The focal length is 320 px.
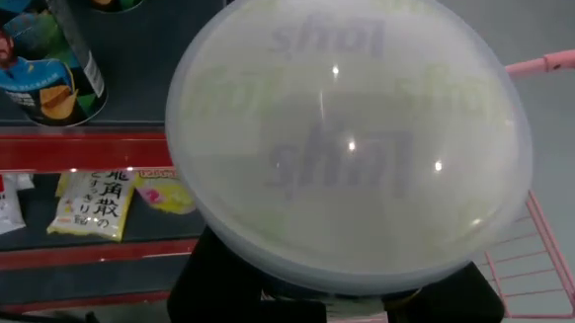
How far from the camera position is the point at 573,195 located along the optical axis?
1597 mm

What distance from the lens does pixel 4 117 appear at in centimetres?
26.2

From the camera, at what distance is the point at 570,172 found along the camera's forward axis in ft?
5.43

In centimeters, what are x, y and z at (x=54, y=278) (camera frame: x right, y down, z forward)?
(-66.2, 33.2, 92.1)

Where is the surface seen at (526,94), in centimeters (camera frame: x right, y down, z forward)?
(135.3, -38.2, 183.0)

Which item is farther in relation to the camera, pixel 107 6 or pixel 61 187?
pixel 61 187

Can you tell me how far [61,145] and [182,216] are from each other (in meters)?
0.41

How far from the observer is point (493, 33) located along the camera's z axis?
6.813ft

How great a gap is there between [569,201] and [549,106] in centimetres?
57.3

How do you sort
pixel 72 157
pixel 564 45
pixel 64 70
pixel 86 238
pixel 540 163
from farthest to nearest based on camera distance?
pixel 564 45
pixel 540 163
pixel 86 238
pixel 72 157
pixel 64 70

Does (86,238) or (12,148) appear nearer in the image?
(12,148)

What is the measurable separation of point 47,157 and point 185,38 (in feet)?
0.56

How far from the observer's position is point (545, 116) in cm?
179.3

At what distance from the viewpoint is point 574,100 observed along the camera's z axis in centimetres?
188.0

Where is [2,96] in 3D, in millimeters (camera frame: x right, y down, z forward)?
(-238, -55, 271)

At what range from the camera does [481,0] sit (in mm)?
2188

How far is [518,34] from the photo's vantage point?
2.11 m

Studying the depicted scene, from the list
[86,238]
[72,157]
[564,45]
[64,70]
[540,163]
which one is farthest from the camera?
[564,45]

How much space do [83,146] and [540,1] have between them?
9.891ft

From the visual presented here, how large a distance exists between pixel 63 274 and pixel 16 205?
427mm

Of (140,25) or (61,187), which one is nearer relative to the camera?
(140,25)

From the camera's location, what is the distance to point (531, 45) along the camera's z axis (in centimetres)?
208.0

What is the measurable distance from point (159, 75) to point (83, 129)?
0.08 metres
